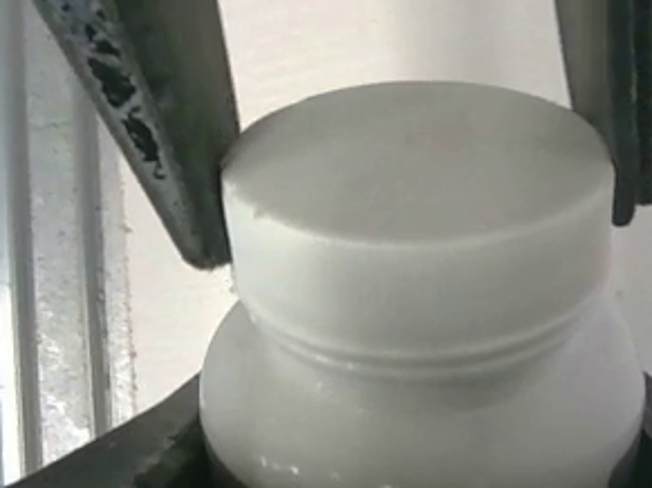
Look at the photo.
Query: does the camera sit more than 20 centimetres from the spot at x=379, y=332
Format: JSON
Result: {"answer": false}
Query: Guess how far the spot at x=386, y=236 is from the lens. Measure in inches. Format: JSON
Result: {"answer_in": 2.9}
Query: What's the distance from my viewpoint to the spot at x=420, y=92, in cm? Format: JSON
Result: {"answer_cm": 9.7}
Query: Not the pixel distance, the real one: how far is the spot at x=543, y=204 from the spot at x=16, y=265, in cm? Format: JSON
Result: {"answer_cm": 30.0}
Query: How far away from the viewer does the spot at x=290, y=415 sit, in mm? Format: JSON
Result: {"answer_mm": 86}
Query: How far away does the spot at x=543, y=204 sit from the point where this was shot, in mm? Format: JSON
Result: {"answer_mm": 75}
